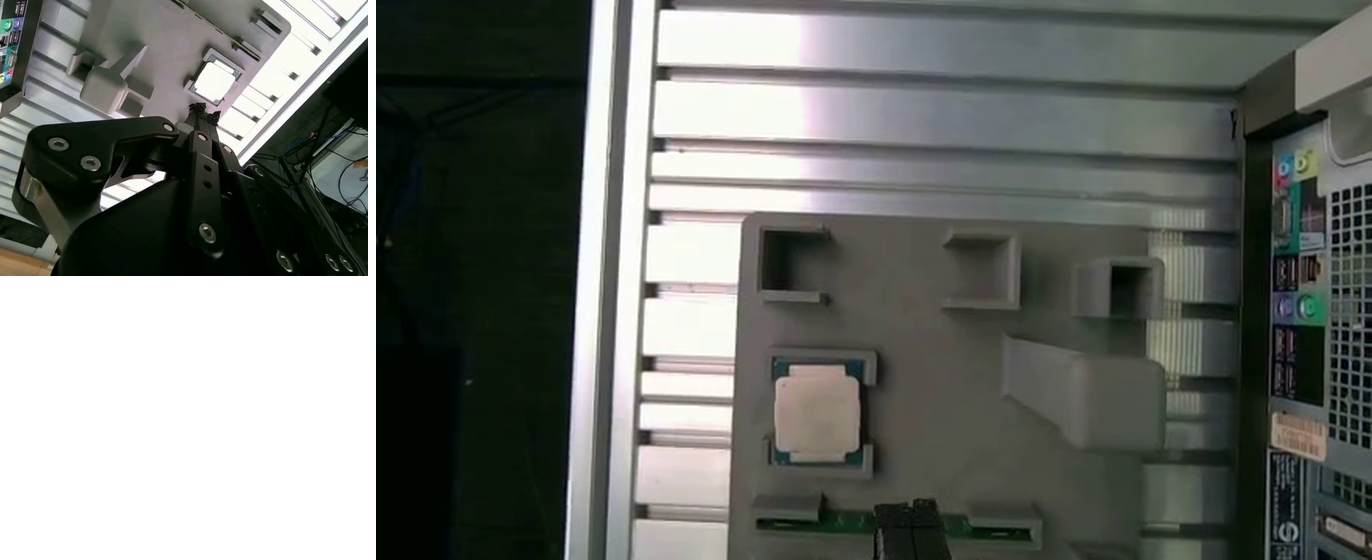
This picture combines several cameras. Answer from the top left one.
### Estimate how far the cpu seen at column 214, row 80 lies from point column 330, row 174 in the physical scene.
I'd say 133.9 centimetres.

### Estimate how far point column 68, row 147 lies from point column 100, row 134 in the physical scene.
I'd say 1.5 centimetres.

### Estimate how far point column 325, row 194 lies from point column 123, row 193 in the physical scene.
I'd say 141.0 centimetres.

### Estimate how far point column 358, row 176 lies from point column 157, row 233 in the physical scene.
I'd say 164.2 centimetres.

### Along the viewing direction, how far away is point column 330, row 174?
131.6 centimetres from the camera.

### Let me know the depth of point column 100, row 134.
Depth: 8.8 centimetres.

